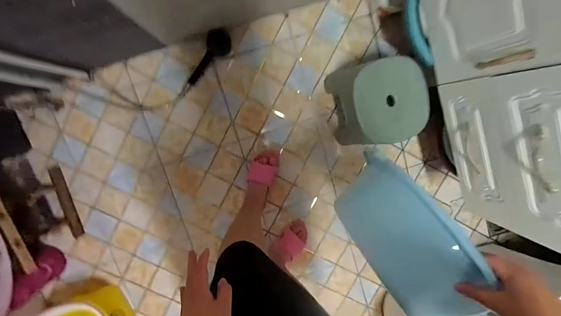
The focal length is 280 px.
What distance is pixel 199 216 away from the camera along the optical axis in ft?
3.552

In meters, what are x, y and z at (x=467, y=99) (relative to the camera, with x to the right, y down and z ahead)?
(0.462, -0.147, 0.719)

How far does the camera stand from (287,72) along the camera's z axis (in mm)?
1046

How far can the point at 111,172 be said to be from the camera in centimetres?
103.7

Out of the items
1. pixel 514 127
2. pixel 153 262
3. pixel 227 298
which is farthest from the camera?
pixel 153 262

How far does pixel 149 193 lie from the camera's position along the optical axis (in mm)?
1061

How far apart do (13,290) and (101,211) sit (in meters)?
0.330

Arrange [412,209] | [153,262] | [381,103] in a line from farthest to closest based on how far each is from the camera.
1. [153,262]
2. [381,103]
3. [412,209]

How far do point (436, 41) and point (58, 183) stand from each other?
4.292 ft

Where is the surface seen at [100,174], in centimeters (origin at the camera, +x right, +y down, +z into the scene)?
(-67.4, 6.0, 103.3)

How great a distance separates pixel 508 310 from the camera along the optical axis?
35.6 centimetres

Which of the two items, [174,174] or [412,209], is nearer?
[412,209]

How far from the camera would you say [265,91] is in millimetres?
1059

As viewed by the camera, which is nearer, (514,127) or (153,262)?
(514,127)

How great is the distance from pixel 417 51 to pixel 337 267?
855mm

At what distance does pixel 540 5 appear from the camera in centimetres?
49.0

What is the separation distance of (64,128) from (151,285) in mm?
678

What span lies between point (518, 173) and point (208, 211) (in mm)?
931

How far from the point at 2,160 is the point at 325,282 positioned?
127.0cm

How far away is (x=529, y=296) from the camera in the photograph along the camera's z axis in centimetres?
34.9

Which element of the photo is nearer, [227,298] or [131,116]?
[227,298]

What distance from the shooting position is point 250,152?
1.065 metres

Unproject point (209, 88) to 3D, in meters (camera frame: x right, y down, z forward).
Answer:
(-0.260, -0.252, 1.019)
